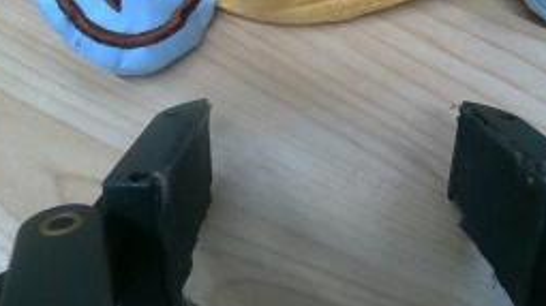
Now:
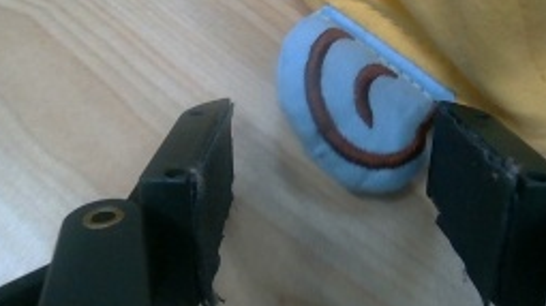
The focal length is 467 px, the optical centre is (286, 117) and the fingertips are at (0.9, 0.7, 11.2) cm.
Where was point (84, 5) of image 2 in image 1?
out of view
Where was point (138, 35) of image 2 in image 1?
out of view
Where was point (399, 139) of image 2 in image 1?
[150, 19]
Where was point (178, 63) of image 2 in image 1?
out of view
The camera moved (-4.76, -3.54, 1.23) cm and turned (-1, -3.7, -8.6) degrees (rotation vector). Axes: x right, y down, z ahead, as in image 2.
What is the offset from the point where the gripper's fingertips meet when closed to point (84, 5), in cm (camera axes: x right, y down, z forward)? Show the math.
Match in image 1: out of view, so can't triangulate
Estimated depth ≈ 13.9 cm
Right of the camera = (x − centre x) × depth ÷ focal length = (84 − 286) × 13.9 ÷ 467 = -6.0 cm
Down from the camera = (y − centre y) × depth ÷ focal length = (5 − 117) × 13.9 ÷ 467 = -3.3 cm
From the fingertips = (right, down, depth) − fingertips = (-6.0, -3.3, 13.9) − (0.9, 0.7, 11.2) = (-6.9, -4.0, 2.7) cm
Between the fingers? no
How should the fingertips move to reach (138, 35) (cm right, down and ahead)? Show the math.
Match in image 1: out of view, so can't triangulate
Estimated depth ≈ 13.4 cm
Right of the camera = (x − centre x) × depth ÷ focal length = (138 − 286) × 13.4 ÷ 467 = -4.2 cm
Down from the camera = (y − centre y) × depth ÷ focal length = (35 − 117) × 13.4 ÷ 467 = -2.4 cm
From the fingertips = (right, down, depth) − fingertips = (-4.2, -2.4, 13.4) − (0.9, 0.7, 11.2) = (-5.1, -3.1, 2.2) cm
Between the fingers? no
